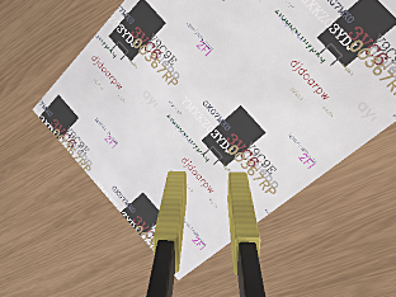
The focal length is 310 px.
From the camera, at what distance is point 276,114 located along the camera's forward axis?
0.241 meters

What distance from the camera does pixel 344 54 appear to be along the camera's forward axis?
0.217 metres

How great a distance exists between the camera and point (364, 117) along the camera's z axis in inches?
8.88

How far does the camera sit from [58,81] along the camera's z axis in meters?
0.283

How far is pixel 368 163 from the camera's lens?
234 millimetres

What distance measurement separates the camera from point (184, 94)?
255 millimetres
